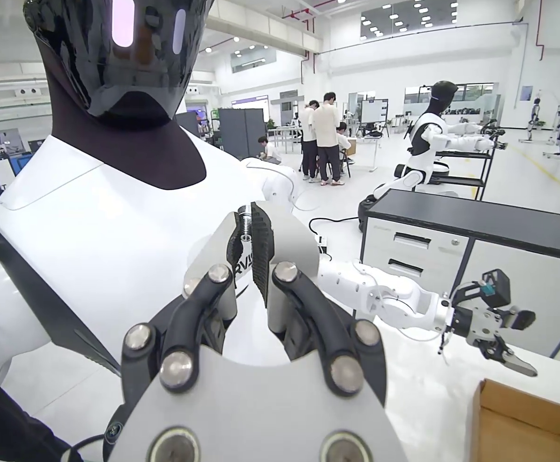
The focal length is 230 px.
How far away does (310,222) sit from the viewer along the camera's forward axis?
249.1 centimetres

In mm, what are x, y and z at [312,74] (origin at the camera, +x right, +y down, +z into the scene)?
(836, -4186, 5783)

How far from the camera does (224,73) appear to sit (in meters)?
5.38

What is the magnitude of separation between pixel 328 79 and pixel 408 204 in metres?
6.45

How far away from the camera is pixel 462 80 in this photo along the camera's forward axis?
16.088ft

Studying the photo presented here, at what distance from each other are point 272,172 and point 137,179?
0.22 m

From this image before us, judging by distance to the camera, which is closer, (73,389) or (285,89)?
(73,389)

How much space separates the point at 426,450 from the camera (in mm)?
419

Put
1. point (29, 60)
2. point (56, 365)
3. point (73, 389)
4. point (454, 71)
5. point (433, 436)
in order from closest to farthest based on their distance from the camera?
point (433, 436), point (73, 389), point (56, 365), point (29, 60), point (454, 71)

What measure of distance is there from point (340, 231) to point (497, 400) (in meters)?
1.90

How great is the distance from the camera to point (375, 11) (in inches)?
199.00

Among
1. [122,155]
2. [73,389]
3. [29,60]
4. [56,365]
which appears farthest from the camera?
[29,60]

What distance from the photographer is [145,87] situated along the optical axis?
0.21m

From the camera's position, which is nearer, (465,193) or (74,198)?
(74,198)

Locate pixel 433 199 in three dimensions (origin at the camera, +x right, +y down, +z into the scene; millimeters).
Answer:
(660, -136, 984)

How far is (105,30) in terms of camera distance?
15.7 cm

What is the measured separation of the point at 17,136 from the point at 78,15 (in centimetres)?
633.4

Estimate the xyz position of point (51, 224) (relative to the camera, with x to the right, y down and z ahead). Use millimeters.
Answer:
(-191, -5, 171)

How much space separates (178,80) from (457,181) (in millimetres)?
2838

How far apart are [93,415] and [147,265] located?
1523 millimetres

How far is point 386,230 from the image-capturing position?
0.90m

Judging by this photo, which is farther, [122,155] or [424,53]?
[424,53]

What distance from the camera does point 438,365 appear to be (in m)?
0.56
